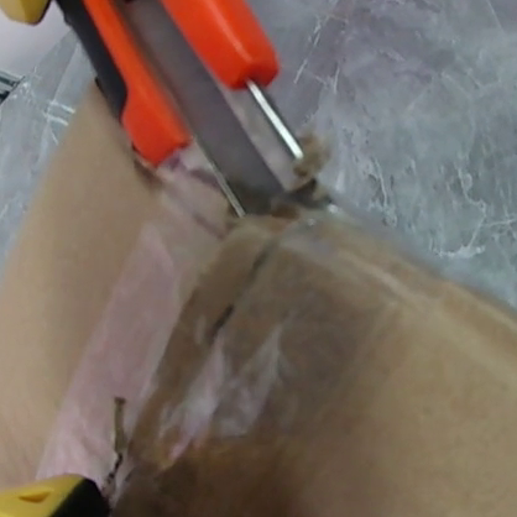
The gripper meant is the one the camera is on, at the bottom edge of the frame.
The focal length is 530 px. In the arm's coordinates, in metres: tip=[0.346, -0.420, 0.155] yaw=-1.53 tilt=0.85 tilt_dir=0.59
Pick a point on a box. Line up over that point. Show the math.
Box: at (392, 421)
Going straight down, the gripper lands at: (332, 507)
Offset right in the image ≈ 0.020 m
Offset up in the image ≈ 0.020 m
Image right, in the arm's axes = (cos(yaw), sin(yaw)) = (cos(-1.53), sin(-1.53)) = (0.041, -0.999)
Image up, in the arm's axes = (-sin(yaw), cos(yaw)) = (0.999, 0.041)
Move = offset right × image right + offset up × image up = 0.020 × (0.041, -0.999) + 0.020 × (0.999, 0.041) = (0.021, -0.019) m
New position = tip + move = (0.346, -0.420) + (0.021, -0.019) = (0.367, -0.439) m
Length of the move = √(0.021² + (-0.019)²) = 0.028 m
Lined up to begin with (within 0.02 m)? 0.028 ≥ 0.02, so no
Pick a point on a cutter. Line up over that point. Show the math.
Cutter: at (196, 26)
Going straight down, the gripper lands at: (332, 507)
Offset right in the image ≈ -0.005 m
Offset up in the image ≈ 0.080 m
Image right, in the arm's axes = (cos(yaw), sin(yaw)) = (cos(-1.53), sin(-1.53)) = (0.041, -0.999)
Image up, in the arm's axes = (-sin(yaw), cos(yaw)) = (0.999, 0.041)
Move = offset right × image right + offset up × image up = -0.005 × (0.041, -0.999) + 0.080 × (0.999, 0.041) = (0.080, 0.008) m
New position = tip + move = (0.346, -0.420) + (0.080, 0.008) = (0.426, -0.412) m
Length of the move = √(0.080² + 0.008²) = 0.080 m
Lined up to begin with (within 0.02 m)? 0.080 ≥ 0.02, so no
